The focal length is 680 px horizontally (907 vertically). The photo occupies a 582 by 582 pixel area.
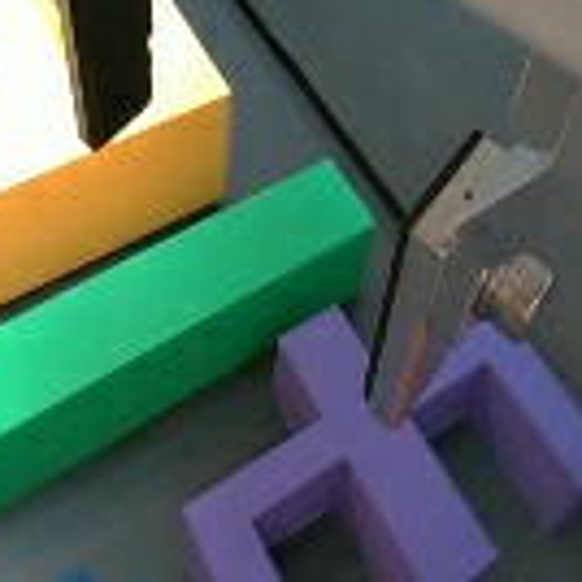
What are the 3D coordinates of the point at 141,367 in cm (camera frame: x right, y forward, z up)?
(-6.0, 26.6, -2.3)

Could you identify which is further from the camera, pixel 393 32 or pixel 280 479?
pixel 393 32

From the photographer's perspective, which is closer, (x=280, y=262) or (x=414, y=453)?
(x=414, y=453)

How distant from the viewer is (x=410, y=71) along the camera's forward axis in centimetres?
37.0

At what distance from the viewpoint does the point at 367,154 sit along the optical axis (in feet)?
1.241

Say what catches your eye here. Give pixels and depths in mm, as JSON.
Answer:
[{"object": "purple cross-shaped block", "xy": [380, 514], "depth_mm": 251}]

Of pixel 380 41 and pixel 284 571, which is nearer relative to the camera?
pixel 284 571

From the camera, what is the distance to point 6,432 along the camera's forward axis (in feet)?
0.778

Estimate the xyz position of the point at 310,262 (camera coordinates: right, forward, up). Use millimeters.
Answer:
(8, 301, 9)

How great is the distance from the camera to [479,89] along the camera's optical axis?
348mm

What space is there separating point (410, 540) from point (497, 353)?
0.080 meters

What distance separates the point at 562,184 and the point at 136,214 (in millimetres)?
249

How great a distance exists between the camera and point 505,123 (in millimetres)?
338

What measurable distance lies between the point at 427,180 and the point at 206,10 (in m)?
0.181

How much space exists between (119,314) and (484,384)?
15.5 centimetres

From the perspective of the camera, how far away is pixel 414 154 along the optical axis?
1.188 feet

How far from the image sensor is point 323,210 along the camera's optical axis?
0.316 m

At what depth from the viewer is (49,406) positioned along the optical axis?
245 millimetres
